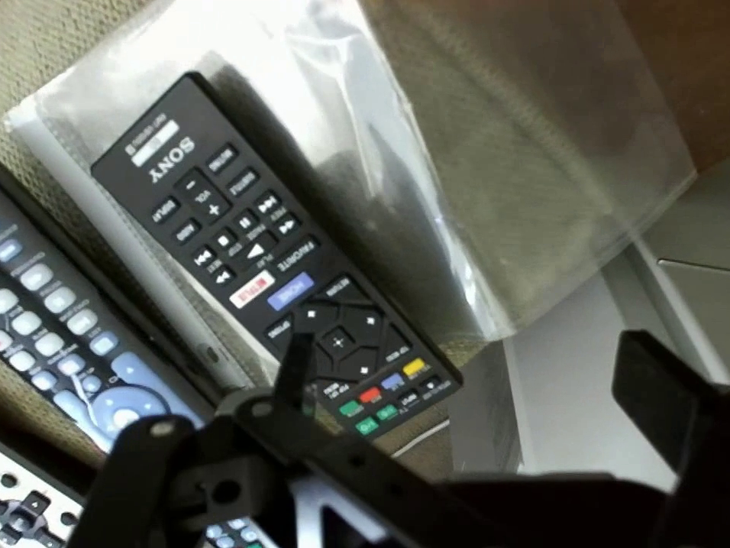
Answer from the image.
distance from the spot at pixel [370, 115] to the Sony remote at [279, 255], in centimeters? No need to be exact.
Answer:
Somewhere around 5 cm.
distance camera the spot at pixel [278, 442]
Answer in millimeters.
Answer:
Estimated at 103 mm.
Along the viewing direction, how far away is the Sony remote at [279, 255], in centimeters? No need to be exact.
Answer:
It's about 17 cm away.
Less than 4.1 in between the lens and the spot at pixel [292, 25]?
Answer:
nope
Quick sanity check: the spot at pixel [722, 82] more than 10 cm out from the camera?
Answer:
yep
